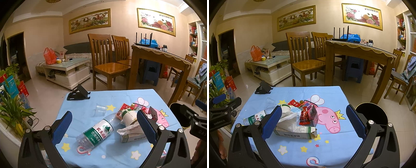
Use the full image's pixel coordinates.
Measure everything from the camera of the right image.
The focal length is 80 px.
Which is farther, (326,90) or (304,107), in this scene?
(326,90)

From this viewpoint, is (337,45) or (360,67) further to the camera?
(360,67)

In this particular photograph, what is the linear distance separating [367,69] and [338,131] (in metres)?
1.99

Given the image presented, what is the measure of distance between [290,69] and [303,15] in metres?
1.98

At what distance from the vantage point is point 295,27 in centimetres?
227.1

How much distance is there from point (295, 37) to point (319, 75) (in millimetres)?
916

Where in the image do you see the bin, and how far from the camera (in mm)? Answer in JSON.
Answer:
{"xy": [372, 113], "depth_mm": 400}

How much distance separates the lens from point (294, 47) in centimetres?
106.5

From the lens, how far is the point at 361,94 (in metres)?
1.12

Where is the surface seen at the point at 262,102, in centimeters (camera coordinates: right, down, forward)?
(-30.1, 11.2, 38.9)

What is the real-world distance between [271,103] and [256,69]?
1.84m

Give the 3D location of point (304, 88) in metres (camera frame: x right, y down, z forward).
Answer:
(-0.059, 0.031, 0.499)

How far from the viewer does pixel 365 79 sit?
1.55 meters

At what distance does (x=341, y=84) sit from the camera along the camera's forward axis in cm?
138.1

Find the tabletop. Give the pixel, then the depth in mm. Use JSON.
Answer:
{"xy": [335, 93], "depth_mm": 457}

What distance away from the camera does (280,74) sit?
142.3 centimetres

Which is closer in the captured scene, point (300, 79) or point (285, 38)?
point (300, 79)

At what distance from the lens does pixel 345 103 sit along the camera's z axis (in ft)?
1.26

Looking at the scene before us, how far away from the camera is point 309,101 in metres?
0.40
